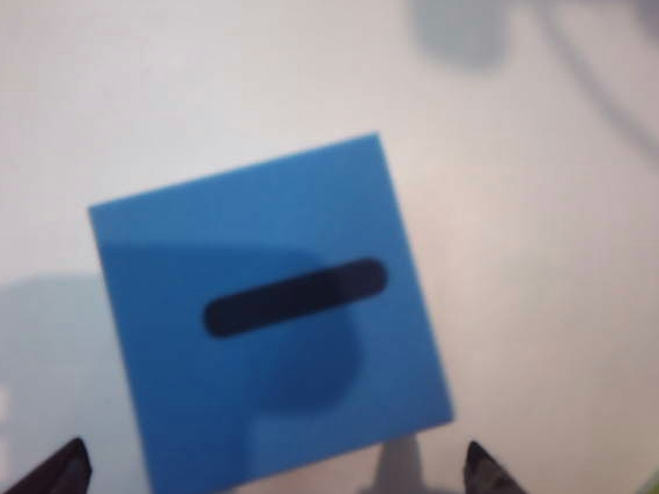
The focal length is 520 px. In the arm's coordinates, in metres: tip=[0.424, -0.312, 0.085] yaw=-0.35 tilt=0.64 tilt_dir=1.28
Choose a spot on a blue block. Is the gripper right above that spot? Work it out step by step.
Blue block: pixel (271, 330)
Spot straight below the gripper: (274, 460)
Offset right in the image: about 0.000 m
Offset up in the image: about 0.023 m
Image right, in the arm's axes = (cos(yaw), sin(yaw)) = (cos(-0.35), sin(-0.35)) = (0.939, -0.343)
Image up, in the arm's axes = (-sin(yaw), cos(yaw)) = (0.343, 0.939)
Move = offset right * image right + offset up * image up = 0.000 * (0.939, -0.343) + 0.023 * (0.343, 0.939) = (0.008, 0.022) m
Goal = tip + move = (0.424, -0.312) + (0.008, 0.022) = (0.432, -0.290) m
Length of the move = sqrt(0.008^2 + 0.022^2) = 0.023 m
Lined up (within 0.02 m)? 0.023 >= 0.02, so no
